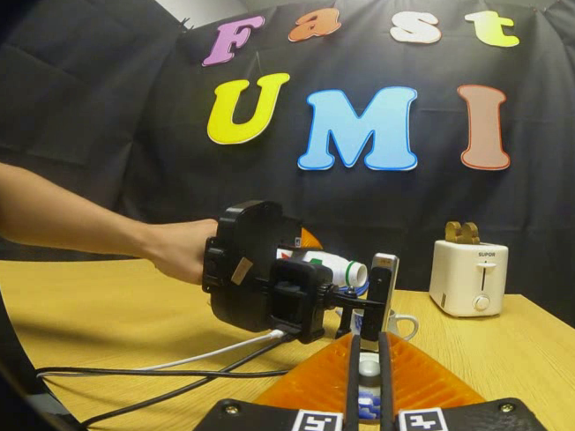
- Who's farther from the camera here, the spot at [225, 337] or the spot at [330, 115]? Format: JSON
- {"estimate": "spot at [330, 115]"}
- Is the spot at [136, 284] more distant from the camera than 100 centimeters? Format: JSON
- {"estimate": false}
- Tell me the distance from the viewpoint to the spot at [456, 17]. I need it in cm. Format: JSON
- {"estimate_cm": 65.8}
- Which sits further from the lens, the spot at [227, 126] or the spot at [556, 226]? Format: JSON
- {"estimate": "spot at [227, 126]"}
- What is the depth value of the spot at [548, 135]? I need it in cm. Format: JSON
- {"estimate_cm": 51.6}
